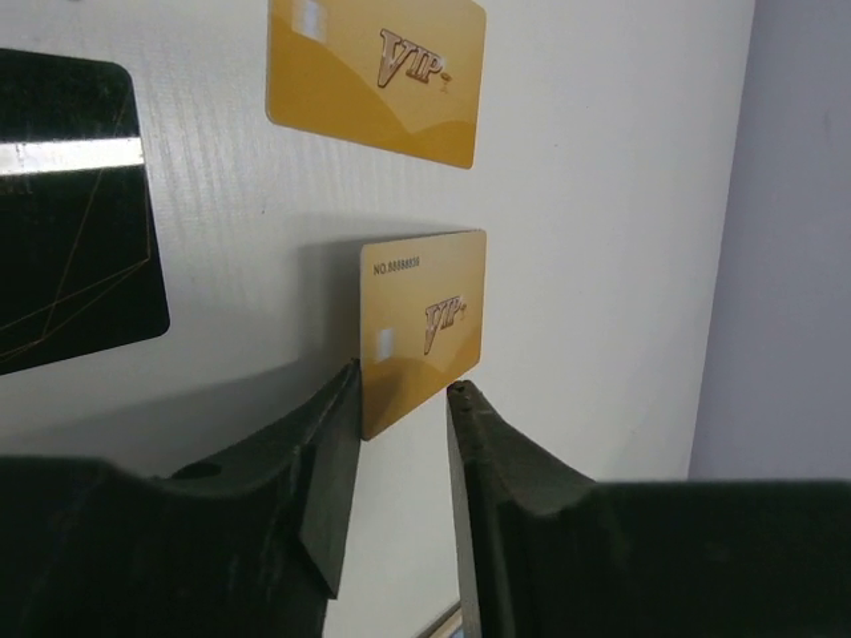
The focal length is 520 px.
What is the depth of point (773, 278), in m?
0.56
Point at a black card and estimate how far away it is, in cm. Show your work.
Location: (73, 213)
Endpoints: (85, 60), (85, 354)
Size in the image = 354 − 60 = 294 px
Real size ≈ 5.3 cm
Distance = focal length × real size ÷ size in the image = 520 × 5.3 ÷ 294 = 9.4 cm
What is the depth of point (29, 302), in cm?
9.1
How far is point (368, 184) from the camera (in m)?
0.15
